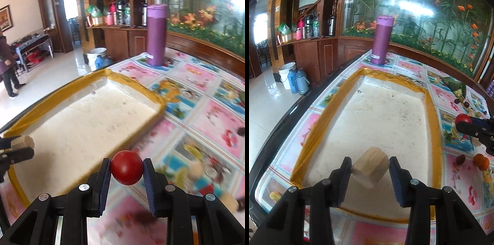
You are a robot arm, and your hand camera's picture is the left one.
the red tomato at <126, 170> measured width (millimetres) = 30
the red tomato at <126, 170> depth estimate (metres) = 0.105
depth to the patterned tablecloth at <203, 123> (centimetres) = 24.9
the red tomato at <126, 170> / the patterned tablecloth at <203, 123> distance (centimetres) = 22.1
